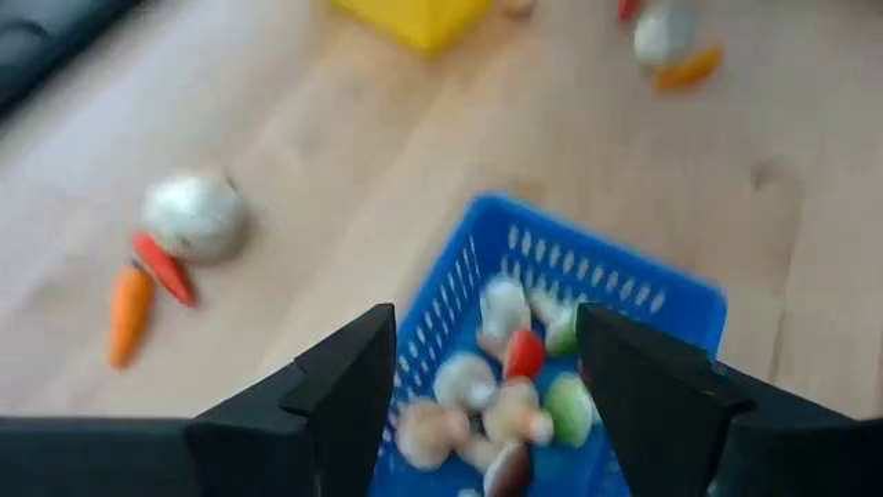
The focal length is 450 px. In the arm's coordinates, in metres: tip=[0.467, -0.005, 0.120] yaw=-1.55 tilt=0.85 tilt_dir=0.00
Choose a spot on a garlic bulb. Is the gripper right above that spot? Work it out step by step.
Garlic bulb: at (195, 213)
Going straight down, the gripper lands at: (466, 404)
Gap right in the image ≈ -0.136 m
Gap up in the image ≈ 0.091 m
Image right, in the arm's axes = (cos(yaw), sin(yaw)) = (cos(-1.55), sin(-1.55)) = (0.021, -1.000)
Image up, in the arm's axes = (-sin(yaw), cos(yaw)) = (1.000, 0.021)
Move = gap right · image right + gap up · image up = -0.136 · (0.021, -1.000) + 0.091 · (1.000, 0.021) = (0.088, 0.138) m
Target = tip + move = (0.467, -0.005) + (0.088, 0.138) = (0.555, 0.133) m
Distance to move = √(0.088² + 0.138²) = 0.164 m
Lined up (within 0.02 m)? 0.164 ≥ 0.02, so no
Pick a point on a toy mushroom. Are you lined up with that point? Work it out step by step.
Toy mushroom: at (433, 427)
Going straight down, the gripper lands at: (466, 404)
Gap right in the image ≈ -0.014 m
Gap up in the image ≈ -0.010 m
Image right, in the arm's axes = (cos(yaw), sin(yaw)) = (cos(-1.55), sin(-1.55)) = (0.021, -1.000)
Image up, in the arm's axes = (-sin(yaw), cos(yaw)) = (1.000, 0.021)
Move = gap right · image right + gap up · image up = -0.014 · (0.021, -1.000) + (-0.010) · (1.000, 0.021) = (-0.010, 0.014) m
Target = tip + move = (0.467, -0.005) + (-0.010, 0.014) = (0.457, 0.009) m
Distance to move = √((-0.010)² + 0.014²) = 0.017 m
Lined up (within 0.02 m)? 0.017 < 0.02, so yes
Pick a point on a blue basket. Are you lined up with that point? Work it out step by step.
Blue basket: at (513, 242)
Going straight down, the gripper lands at: (466, 404)
Gap right in the image ≈ 0.023 m
Gap up in the image ≈ 0.071 m
Image right, in the arm's axes = (cos(yaw), sin(yaw)) = (cos(-1.55), sin(-1.55)) = (0.021, -1.000)
Image up, in the arm's axes = (-sin(yaw), cos(yaw)) = (1.000, 0.021)
Move = gap right · image right + gap up · image up = 0.023 · (0.021, -1.000) + 0.071 · (1.000, 0.021) = (0.071, -0.022) m
Target = tip + move = (0.467, -0.005) + (0.071, -0.022) = (0.538, -0.027) m
Distance to move = √(0.071² + (-0.022)²) = 0.074 m
Lined up (within 0.02 m)? 0.074 ≥ 0.02, so no
